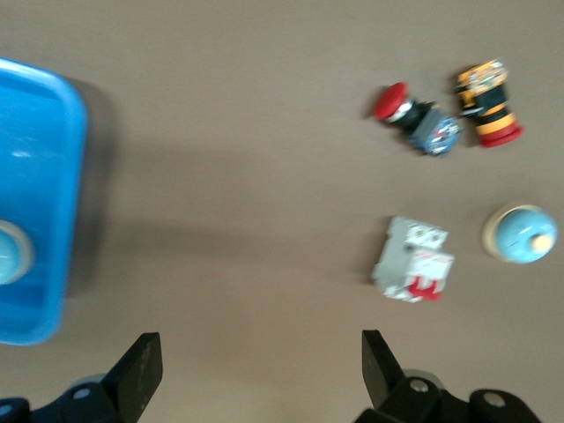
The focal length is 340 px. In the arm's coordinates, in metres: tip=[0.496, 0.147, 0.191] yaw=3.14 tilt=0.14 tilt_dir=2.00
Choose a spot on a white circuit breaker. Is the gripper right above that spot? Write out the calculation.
White circuit breaker: pixel (410, 272)
Going straight down, the gripper lands at: (260, 224)
Error right in the picture: about 0.136 m
Error up in the picture: about -0.032 m
Picture right, in the arm's axes = (cos(yaw), sin(yaw)) = (cos(3.14), sin(3.14)) = (-1.000, 0.002)
Picture up, in the arm's axes = (-sin(yaw), cos(yaw)) = (-0.002, -1.000)
Move = error right * picture right + error up * picture up = 0.136 * (-1.000, 0.002) + (-0.032) * (-0.002, -1.000) = (-0.136, 0.032) m
Goal = tip + move = (0.496, 0.147) + (-0.136, 0.032) = (0.360, 0.179) m
Distance to move = sqrt((-0.136)^2 + 0.032^2) = 0.140 m
Lined up (within 0.02 m)? 0.140 >= 0.02, so no
